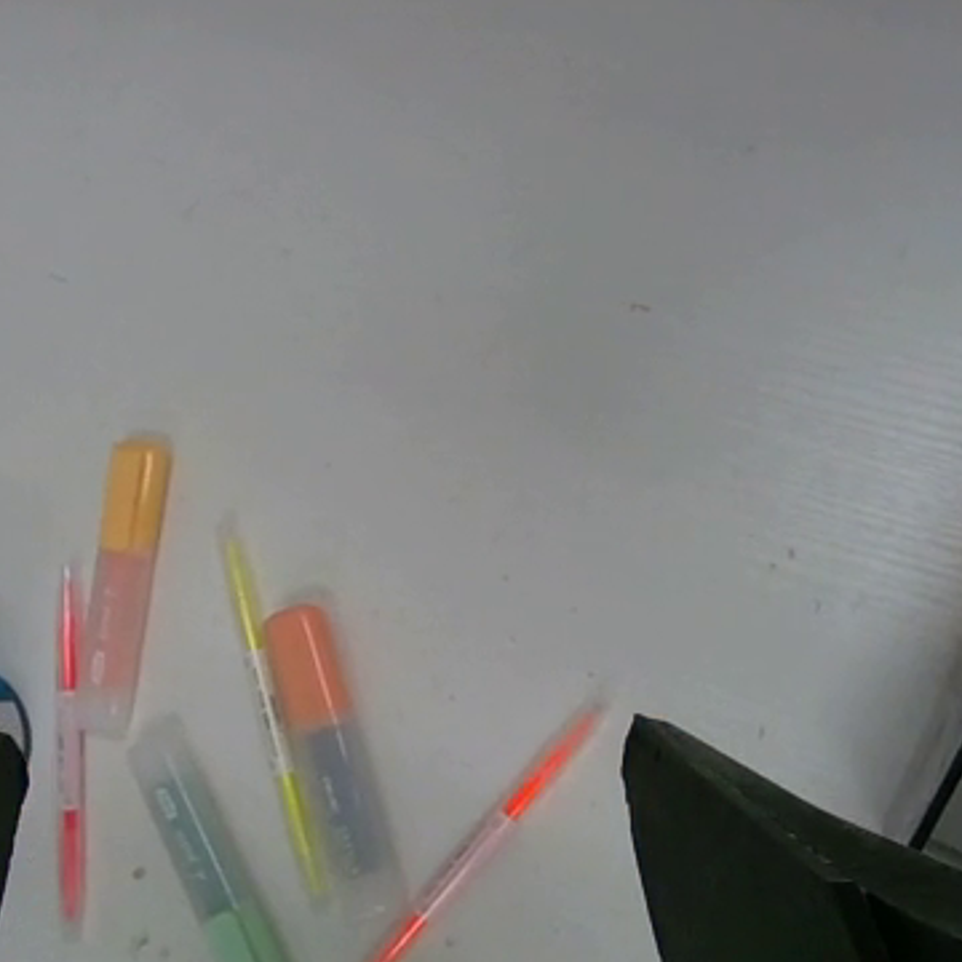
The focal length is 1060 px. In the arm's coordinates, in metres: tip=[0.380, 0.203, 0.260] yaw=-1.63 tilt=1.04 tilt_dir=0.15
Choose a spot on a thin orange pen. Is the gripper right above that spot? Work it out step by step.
Thin orange pen: pixel (546, 768)
Going straight down, the gripper lands at: (575, 751)
Offset right in the image ≈ -0.011 m
Offset up in the image ≈ -0.006 m
Image right, in the arm's axes = (cos(yaw), sin(yaw)) = (cos(-1.63), sin(-1.63)) = (-0.059, -0.998)
Image up, in the arm's axes = (-sin(yaw), cos(yaw)) = (0.998, -0.059)
Move = offset right · image right + offset up · image up = -0.011 · (-0.059, -0.998) + (-0.006) · (0.998, -0.059) = (-0.005, 0.011) m
New position = tip + move = (0.380, 0.203) + (-0.005, 0.011) = (0.375, 0.214) m
Distance to move = √((-0.005)² + 0.011²) = 0.012 m
Lined up (within 0.02 m)? 0.012 < 0.02, so yes
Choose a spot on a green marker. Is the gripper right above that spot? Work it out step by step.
Green marker: pixel (241, 939)
Going straight down, the gripper lands at: (575, 751)
Offset right in the image ≈ -0.123 m
Offset up in the image ≈ -0.067 m
Image right, in the arm's axes = (cos(yaw), sin(yaw)) = (cos(-1.63), sin(-1.63)) = (-0.059, -0.998)
Image up, in the arm's axes = (-sin(yaw), cos(yaw)) = (0.998, -0.059)
Move = offset right · image right + offset up · image up = -0.123 · (-0.059, -0.998) + (-0.067) · (0.998, -0.059) = (-0.060, 0.127) m
New position = tip + move = (0.380, 0.203) + (-0.060, 0.127) = (0.320, 0.330) m
Distance to move = √((-0.060)² + 0.127²) = 0.140 m
Lined up (within 0.02 m)? 0.140 ≥ 0.02, so no
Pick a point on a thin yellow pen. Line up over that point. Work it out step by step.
Thin yellow pen: pixel (236, 567)
Going straight down, the gripper lands at: (575, 751)
Offset right in the image ≈ -0.128 m
Offset up in the image ≈ 0.073 m
Image right, in the arm's axes = (cos(yaw), sin(yaw)) = (cos(-1.63), sin(-1.63)) = (-0.059, -0.998)
Image up, in the arm's axes = (-sin(yaw), cos(yaw)) = (0.998, -0.059)
Move = offset right · image right + offset up · image up = -0.128 · (-0.059, -0.998) + 0.073 · (0.998, -0.059) = (0.080, 0.123) m
New position = tip + move = (0.380, 0.203) + (0.080, 0.123) = (0.460, 0.326) m
Distance to move = √(0.080² + 0.123²) = 0.147 m
Lined up already (within 0.02 m)? 0.147 ≥ 0.02, so no
